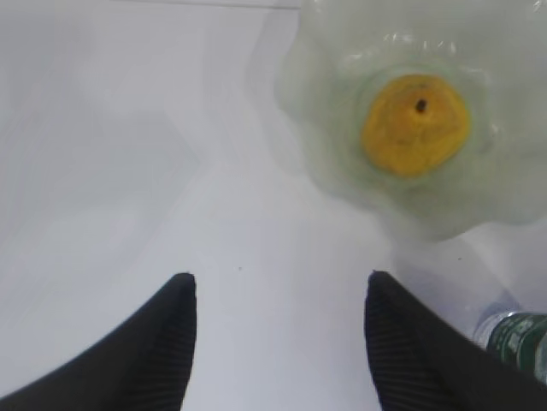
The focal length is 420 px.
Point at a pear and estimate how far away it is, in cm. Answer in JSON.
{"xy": [414, 124], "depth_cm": 25.6}
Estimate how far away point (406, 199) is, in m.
0.32
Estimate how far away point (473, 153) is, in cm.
33.2
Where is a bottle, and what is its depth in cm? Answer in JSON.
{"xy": [517, 338], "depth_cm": 24.9}
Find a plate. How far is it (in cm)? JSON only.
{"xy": [341, 183], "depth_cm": 32.9}
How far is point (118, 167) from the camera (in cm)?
33.1
